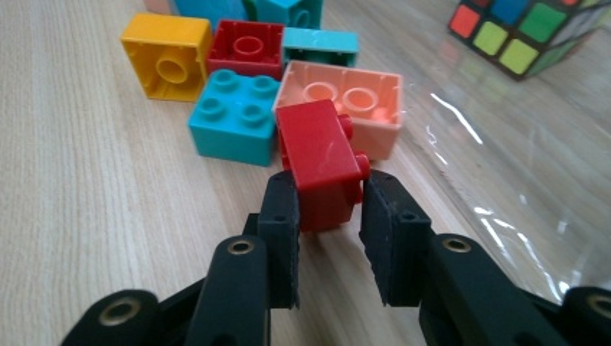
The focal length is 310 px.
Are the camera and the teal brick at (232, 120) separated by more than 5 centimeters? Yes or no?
Yes.
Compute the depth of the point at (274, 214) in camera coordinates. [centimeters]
7.1
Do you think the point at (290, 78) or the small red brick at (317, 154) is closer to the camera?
small red brick at (317, 154)
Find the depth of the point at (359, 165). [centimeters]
8.6
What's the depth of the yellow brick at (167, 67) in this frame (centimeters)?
13.8
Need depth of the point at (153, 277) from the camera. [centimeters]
10.4
